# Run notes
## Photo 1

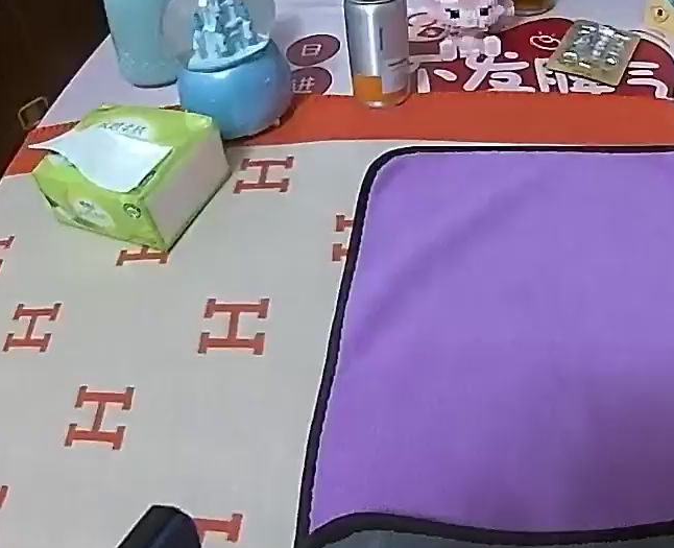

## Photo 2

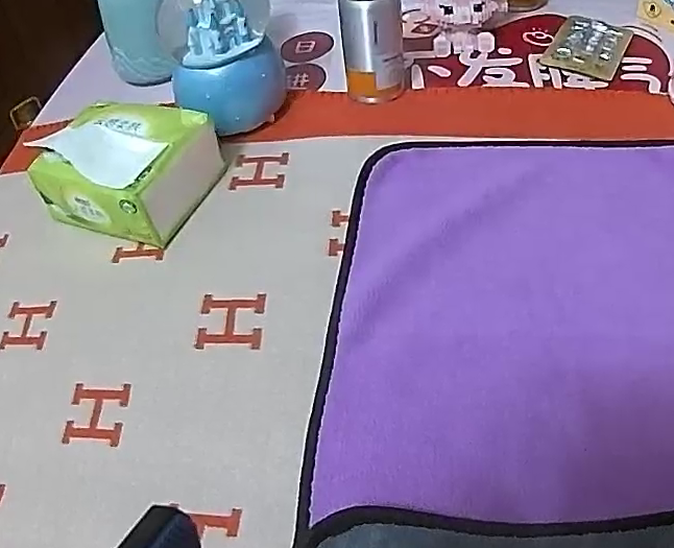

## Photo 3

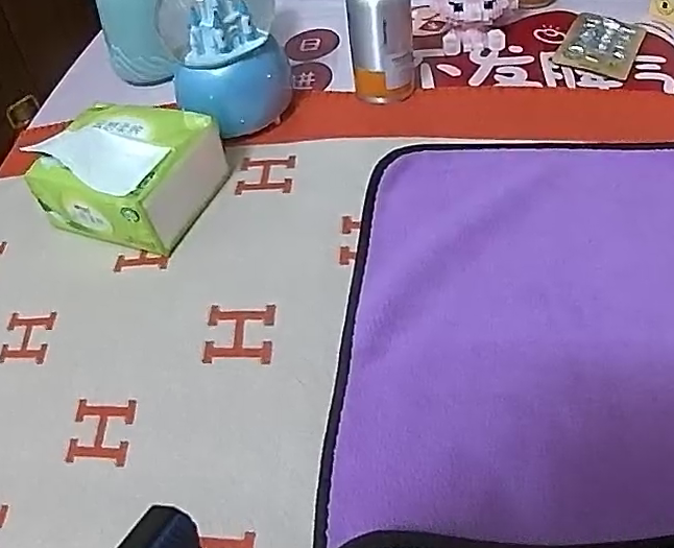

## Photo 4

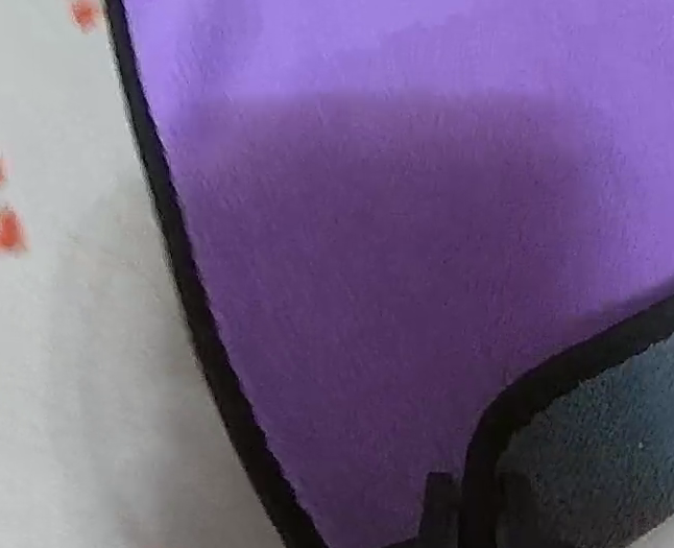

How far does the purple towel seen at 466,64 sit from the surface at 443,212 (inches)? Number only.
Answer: 2.0
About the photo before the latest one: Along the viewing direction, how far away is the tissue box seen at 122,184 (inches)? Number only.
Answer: 16.9
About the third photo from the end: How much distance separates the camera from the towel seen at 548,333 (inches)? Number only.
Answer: 14.8
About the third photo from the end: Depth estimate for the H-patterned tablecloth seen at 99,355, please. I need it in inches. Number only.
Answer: 16.8
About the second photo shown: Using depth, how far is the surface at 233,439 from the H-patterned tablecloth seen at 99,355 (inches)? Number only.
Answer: 5.0
